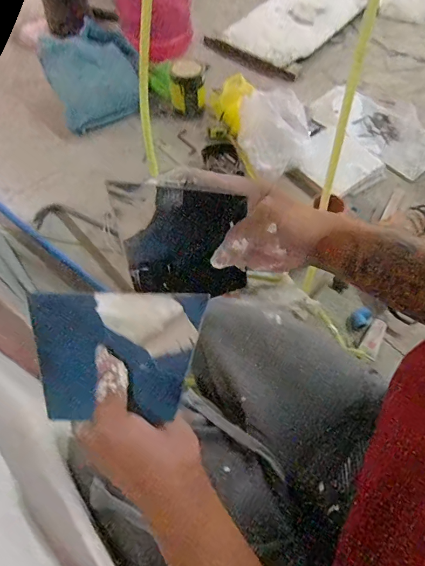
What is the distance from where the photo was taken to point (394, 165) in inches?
40.92

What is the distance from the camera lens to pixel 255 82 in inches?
49.93

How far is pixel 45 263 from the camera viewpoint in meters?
0.870

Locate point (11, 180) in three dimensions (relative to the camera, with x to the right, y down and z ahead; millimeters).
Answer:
(-535, -272, 1017)

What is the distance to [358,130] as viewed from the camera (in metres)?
1.109

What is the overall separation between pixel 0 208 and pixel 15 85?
1.625 feet

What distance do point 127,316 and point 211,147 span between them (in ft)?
2.845

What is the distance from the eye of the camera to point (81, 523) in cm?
36.4

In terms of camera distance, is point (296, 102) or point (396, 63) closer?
point (296, 102)

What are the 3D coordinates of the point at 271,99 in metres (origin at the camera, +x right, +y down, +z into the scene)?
(0.150, -0.469, 0.977)

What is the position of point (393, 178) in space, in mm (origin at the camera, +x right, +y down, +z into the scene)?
(480, -278, 1013)

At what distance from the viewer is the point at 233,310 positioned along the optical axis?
22.21 inches

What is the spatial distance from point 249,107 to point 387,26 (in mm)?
745

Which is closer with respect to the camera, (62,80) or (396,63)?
(62,80)

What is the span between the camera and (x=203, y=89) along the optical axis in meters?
1.066

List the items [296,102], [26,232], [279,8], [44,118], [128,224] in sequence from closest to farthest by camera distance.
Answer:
[128,224] → [26,232] → [296,102] → [44,118] → [279,8]

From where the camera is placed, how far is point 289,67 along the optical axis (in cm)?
121.1

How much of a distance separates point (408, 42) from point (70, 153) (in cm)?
117.1

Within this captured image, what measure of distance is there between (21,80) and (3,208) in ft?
1.722

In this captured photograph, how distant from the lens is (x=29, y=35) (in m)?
1.290

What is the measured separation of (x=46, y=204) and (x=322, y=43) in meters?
1.061

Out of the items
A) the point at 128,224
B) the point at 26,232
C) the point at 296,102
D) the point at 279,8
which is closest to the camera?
the point at 128,224
